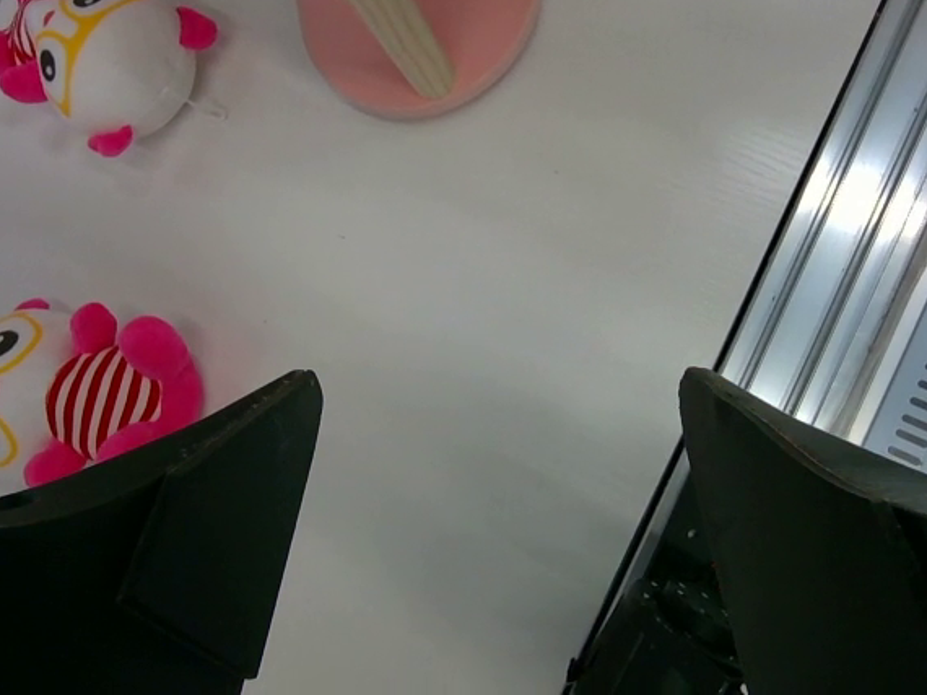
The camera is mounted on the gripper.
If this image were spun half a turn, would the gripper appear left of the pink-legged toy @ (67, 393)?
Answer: yes
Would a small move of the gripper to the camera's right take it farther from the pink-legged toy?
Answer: yes
